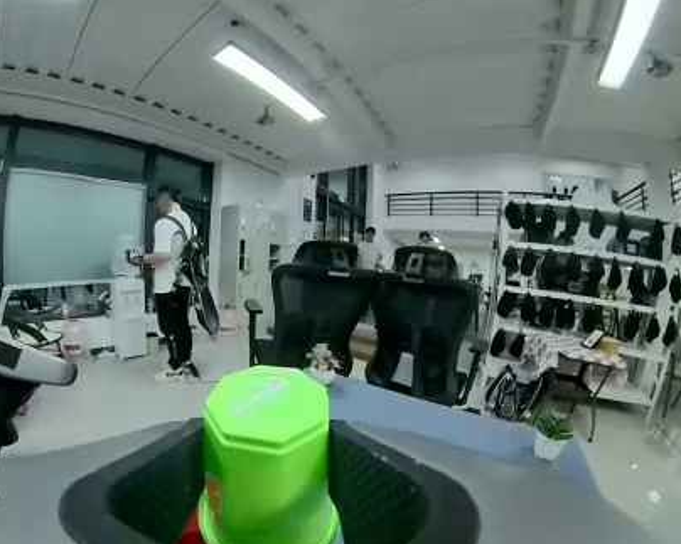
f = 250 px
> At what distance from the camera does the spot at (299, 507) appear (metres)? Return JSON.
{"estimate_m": 0.07}
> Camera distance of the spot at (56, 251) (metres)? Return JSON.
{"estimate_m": 1.64}
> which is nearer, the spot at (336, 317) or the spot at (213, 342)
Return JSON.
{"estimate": "spot at (336, 317)"}
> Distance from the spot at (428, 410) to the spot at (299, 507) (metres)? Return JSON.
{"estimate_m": 0.57}
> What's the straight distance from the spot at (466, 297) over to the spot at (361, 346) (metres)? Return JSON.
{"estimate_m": 2.43}
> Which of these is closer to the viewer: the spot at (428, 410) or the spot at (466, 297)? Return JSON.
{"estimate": "spot at (428, 410)"}
